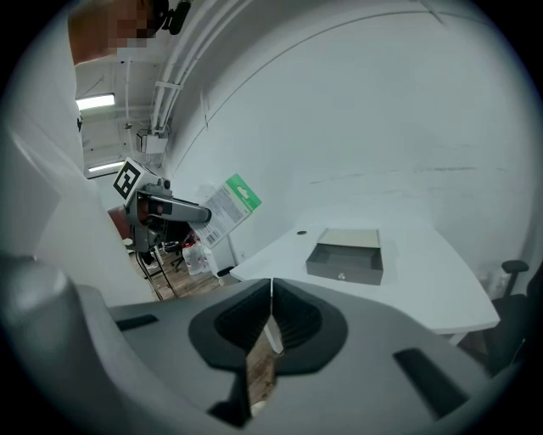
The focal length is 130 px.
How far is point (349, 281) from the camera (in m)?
0.296
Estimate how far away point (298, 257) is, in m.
0.496
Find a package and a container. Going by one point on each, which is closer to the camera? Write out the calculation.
Package: pixel (227, 208), depth ≈ 20.5 cm
Container: pixel (347, 257), depth ≈ 39.6 cm
Compare the depths: 20.5 < 39.6
Closer: package
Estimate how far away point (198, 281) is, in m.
1.470
